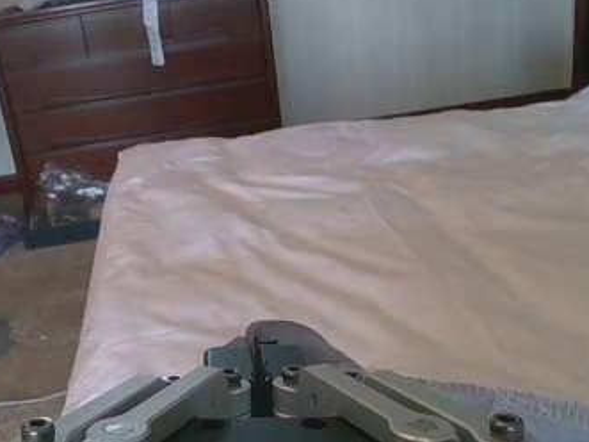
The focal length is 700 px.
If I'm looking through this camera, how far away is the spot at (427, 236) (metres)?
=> 1.003 m.
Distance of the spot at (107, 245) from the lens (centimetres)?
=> 109.5 cm.
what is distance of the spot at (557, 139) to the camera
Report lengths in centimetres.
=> 137.9 cm.
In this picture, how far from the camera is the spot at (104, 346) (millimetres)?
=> 793 mm.
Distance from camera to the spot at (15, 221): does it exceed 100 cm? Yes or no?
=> Yes.
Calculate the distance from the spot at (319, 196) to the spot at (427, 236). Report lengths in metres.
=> 0.237 m.
